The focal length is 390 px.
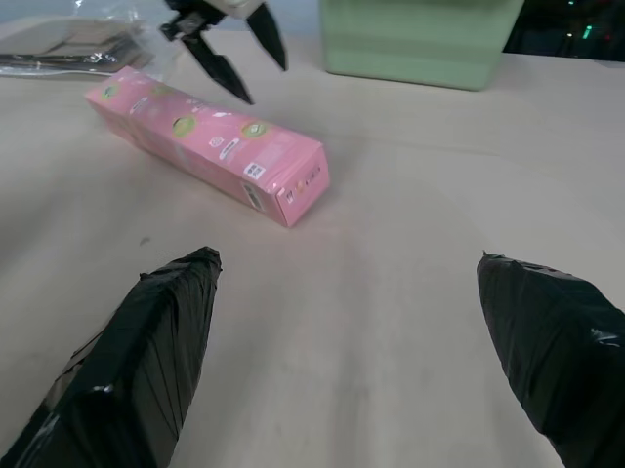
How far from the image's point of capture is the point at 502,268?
9.1 cm

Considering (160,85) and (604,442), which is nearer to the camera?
(604,442)

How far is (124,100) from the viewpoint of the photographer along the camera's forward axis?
14.59 inches

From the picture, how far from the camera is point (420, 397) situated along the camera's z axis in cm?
20.1

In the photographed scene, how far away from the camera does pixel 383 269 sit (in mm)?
270

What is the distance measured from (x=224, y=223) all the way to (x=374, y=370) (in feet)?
0.520

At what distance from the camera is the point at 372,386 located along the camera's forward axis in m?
0.207

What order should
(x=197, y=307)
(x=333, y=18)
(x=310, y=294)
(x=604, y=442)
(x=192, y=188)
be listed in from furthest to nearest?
(x=333, y=18) → (x=192, y=188) → (x=310, y=294) → (x=197, y=307) → (x=604, y=442)

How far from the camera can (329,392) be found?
0.671 ft

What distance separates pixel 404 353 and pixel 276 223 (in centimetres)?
13.7

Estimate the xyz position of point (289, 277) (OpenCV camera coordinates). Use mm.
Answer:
(-13, 27, 263)

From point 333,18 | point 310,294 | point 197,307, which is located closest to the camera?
point 197,307

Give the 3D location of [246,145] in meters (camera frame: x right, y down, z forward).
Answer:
(-0.047, -0.070, 0.294)

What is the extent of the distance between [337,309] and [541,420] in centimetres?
17.4

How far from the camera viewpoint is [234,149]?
29.5 centimetres

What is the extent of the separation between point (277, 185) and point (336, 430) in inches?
6.23

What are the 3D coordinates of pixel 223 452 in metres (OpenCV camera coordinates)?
(-0.040, 0.102, 0.181)

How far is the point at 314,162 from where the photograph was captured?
0.949 ft

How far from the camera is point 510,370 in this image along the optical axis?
84 millimetres

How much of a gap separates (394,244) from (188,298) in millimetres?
227

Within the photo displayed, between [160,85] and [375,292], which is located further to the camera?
[160,85]

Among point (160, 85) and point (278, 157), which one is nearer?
point (278, 157)

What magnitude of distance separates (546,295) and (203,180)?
12.24 inches
